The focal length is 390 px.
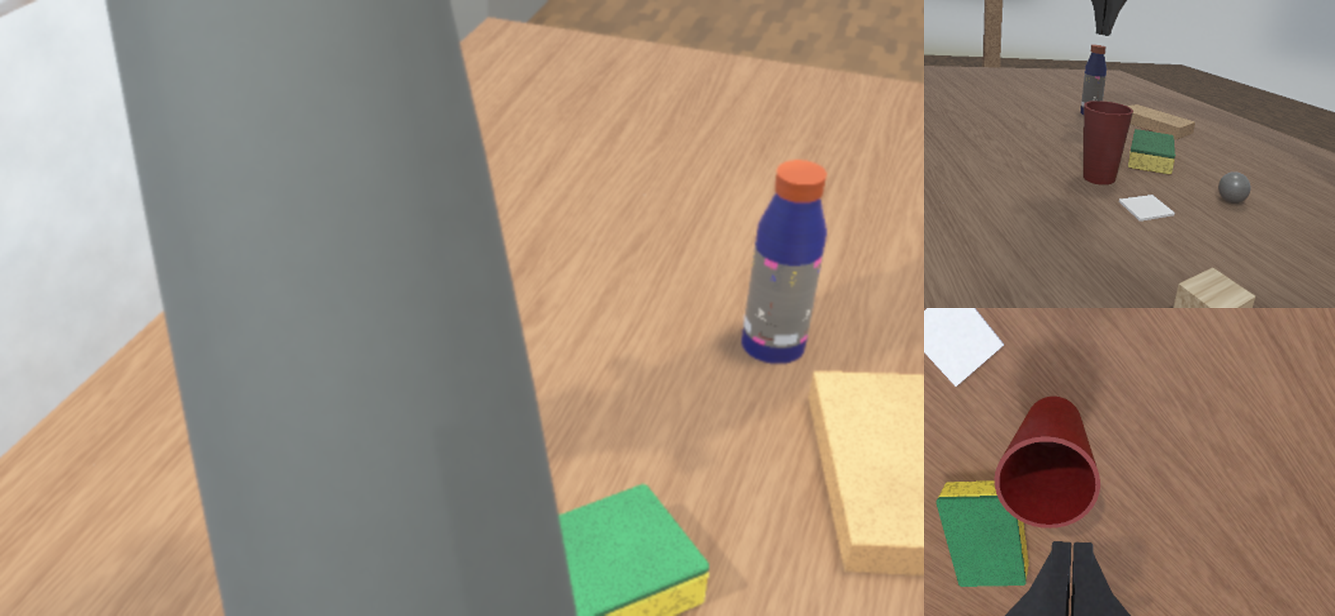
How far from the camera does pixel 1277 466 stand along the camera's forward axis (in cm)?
37.5

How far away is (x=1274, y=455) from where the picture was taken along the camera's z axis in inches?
14.52

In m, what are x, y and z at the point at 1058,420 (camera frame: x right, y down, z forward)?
(-0.047, -0.027, 0.258)

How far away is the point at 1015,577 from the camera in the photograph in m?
0.359

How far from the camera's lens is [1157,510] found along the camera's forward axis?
1.251 feet

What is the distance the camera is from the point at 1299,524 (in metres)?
0.409

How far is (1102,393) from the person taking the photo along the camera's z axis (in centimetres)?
32.2

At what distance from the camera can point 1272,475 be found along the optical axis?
37.8cm

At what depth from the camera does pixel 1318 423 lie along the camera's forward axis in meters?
0.360

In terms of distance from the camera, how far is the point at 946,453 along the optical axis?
0.327 m
